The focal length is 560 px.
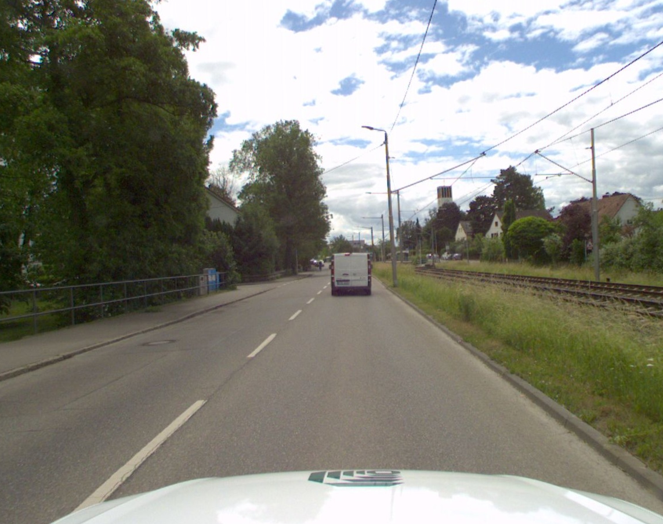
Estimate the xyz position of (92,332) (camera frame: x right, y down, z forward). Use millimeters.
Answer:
(-6056, 1763, 14487)

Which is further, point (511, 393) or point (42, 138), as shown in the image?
point (42, 138)

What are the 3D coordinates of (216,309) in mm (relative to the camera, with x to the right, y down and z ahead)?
(-4538, 1818, 22394)

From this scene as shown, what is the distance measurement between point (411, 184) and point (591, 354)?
25553mm

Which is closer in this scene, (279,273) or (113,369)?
(113,369)

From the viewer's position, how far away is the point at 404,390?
6.70 m

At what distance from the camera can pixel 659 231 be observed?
38.2 meters

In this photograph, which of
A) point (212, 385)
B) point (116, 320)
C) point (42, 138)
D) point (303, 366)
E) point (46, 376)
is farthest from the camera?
point (116, 320)

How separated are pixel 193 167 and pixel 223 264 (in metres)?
17.4

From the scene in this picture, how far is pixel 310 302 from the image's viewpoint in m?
21.6

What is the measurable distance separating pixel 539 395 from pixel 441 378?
4.95 ft

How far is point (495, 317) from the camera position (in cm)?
1003

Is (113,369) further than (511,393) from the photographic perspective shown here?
Yes

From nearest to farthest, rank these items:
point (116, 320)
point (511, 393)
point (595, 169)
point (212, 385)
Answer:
point (511, 393)
point (212, 385)
point (116, 320)
point (595, 169)

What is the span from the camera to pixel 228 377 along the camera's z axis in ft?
25.1

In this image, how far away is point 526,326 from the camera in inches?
347

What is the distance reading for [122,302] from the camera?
21.4 metres

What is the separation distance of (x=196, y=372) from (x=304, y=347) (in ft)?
7.92

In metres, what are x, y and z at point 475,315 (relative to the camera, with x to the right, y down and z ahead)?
(3.10, 1.14, 11.96)

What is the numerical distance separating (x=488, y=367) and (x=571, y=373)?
4.66 ft

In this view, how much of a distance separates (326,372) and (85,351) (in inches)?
244

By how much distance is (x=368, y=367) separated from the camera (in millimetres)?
8157

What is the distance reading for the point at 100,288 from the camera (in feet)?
69.4
